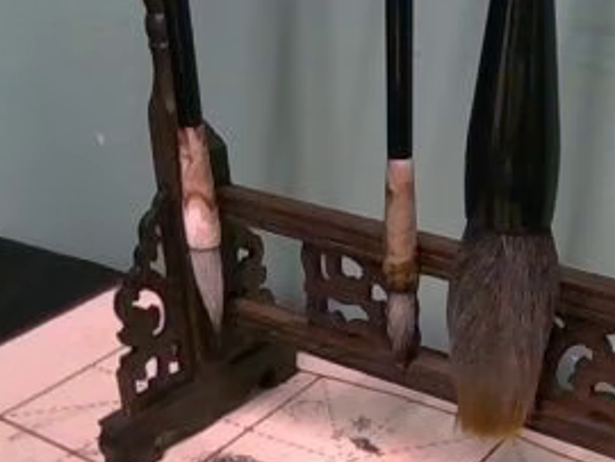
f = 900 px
camera to the surface at [563, 96] distance pls
[inches]
=> Approx. 14.2 inches.
Work out how far the surface at [224, 337] is from the camera's viewpoint. [inches]
=> Approx. 13.9 inches.
Find which of the surface at [42, 265] and the surface at [340, 419] lies farther from the camera.
=> The surface at [42, 265].
closer to camera: the surface at [317, 419] or the surface at [253, 151]?
=> The surface at [317, 419].
Distance of the surface at [358, 155] from camera < 9 inches? Return a boolean.
=> False
